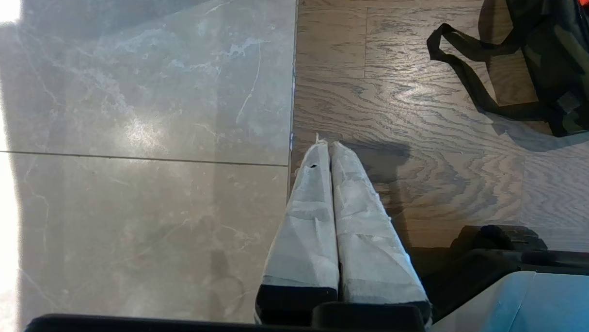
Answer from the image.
So is pixel (216, 143) further from the camera than 140 cm, would you say?
no

What distance separates pixel (230, 192) from the camera, in centimetres?
About 56.7 cm.

How far away from the viewer does pixel (30, 64) sit, in centimetres?
58.6 cm or so.

Does the gap between the lens and pixel (209, 227) exceed 100 cm?
no

the depth at pixel (588, 207), in centimetres?
Approximately 53.7 cm.

Q: distance between pixel (266, 25) and pixel (230, 192), in centimetres?
About 30.9 cm.

Roughly how far is pixel (588, 207) from pixel (30, 64) in the actual scene, in centimetres?
About 105.6 cm.

